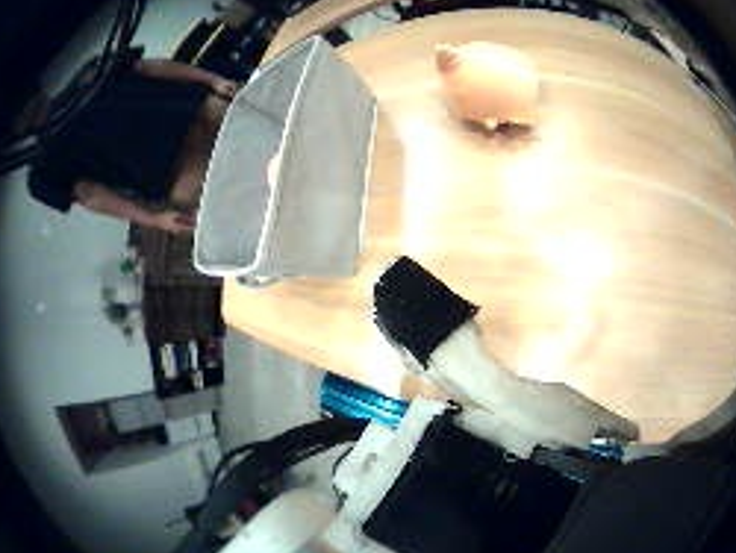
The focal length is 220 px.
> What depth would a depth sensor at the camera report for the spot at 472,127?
0.25m
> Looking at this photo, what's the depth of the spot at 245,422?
1.98m
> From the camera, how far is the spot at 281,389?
1.62m
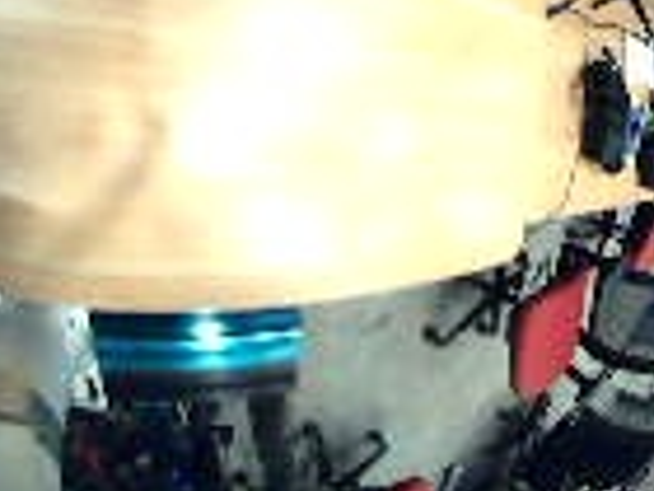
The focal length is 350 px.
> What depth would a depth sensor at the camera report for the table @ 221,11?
0.22m
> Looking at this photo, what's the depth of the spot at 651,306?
1.47m
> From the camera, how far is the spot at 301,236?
0.31m
